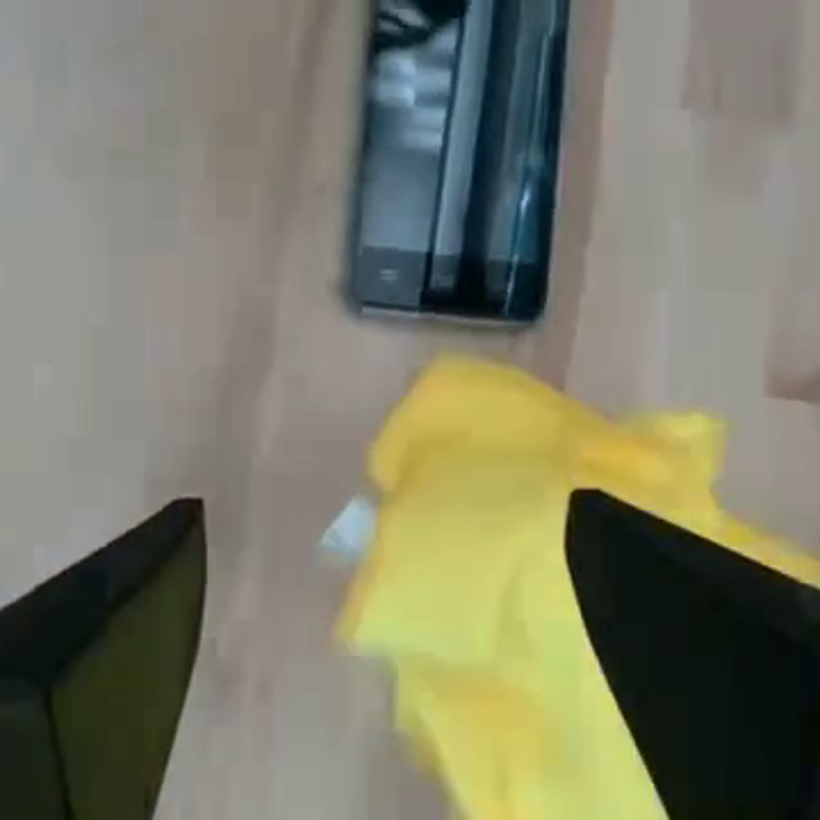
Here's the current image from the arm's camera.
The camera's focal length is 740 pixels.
Looking down the gripper's axis, the fingertips are behind the black phone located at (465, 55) by 20.3 cm.
The along-axis distance from the fingertips to the yellow microfiber cloth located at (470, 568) works out to 9.4 cm.
Getting the TCP in line with the black phone takes 4.0 cm to the right and 8.3 cm up.
Relative to my fingers, the yellow microfiber cloth is on my right.
